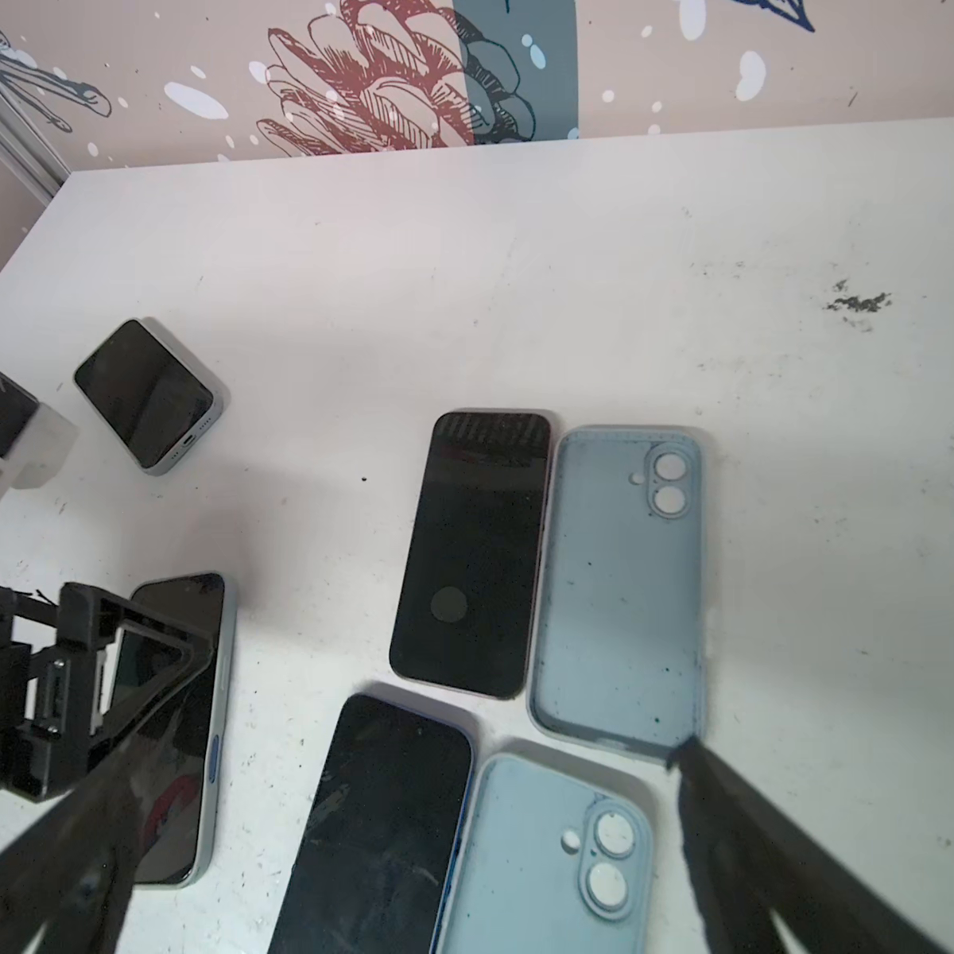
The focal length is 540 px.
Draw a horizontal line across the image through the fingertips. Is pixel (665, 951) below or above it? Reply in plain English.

Pixel (665, 951) appears below the fingertips in the image.

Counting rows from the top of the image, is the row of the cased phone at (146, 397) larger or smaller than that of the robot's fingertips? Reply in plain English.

The row number is smaller for the cased phone at (146, 397).

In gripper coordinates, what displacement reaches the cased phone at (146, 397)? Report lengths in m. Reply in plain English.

In the gripper's own frame, the offset from the fingertips to the cased phone at (146, 397) is 0.209 m left, 0.051 m down and 0.333 m forward.

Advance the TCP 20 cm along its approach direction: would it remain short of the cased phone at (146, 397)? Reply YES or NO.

YES.

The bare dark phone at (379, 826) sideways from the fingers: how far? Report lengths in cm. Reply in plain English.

The side offset from the fingertips to the bare dark phone at (379, 826) works out to 1.6 cm left.

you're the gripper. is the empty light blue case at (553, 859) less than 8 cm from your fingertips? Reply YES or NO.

NO.

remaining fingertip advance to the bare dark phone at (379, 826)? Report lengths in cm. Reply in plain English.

The approach depth from the fingertips to the bare dark phone at (379, 826) is about 9.0 cm.

